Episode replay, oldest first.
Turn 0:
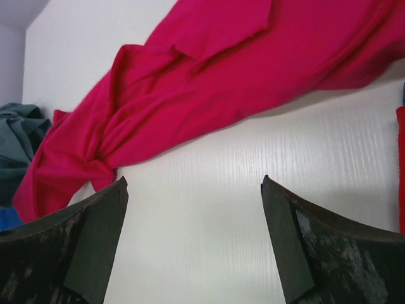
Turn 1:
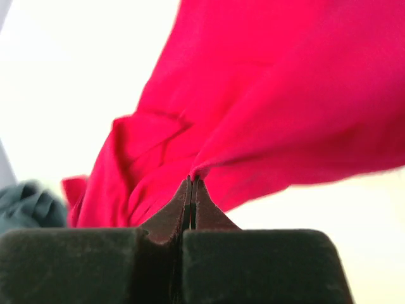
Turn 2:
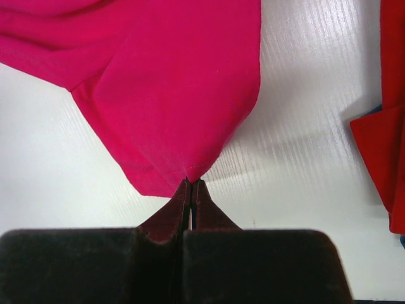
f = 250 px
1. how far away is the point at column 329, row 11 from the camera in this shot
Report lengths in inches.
Maybe 6.0 inches.
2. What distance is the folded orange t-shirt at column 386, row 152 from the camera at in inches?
The folded orange t-shirt at column 386, row 152 sits about 5.7 inches away.
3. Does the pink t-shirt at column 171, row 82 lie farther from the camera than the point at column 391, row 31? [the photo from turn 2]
Yep
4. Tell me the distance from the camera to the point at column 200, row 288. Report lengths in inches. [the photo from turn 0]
About 10.6 inches from the camera.
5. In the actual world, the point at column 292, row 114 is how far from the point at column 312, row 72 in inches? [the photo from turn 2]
Looks like 1.2 inches.
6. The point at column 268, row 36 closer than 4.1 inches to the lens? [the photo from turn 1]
Nope
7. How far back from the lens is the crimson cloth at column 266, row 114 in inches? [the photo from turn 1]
I'd say 7.8 inches.
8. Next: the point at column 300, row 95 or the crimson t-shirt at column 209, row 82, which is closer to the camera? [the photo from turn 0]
Pretty sure it's the point at column 300, row 95.
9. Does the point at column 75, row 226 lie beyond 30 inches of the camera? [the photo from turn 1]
Nope
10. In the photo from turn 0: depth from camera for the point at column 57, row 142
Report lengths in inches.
15.0 inches from the camera.
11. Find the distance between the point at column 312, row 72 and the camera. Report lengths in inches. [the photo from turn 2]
Around 6.6 inches.
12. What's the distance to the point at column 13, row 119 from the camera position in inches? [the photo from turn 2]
Depth: 10.8 inches.
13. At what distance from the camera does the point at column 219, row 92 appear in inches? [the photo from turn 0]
Close to 9.9 inches.
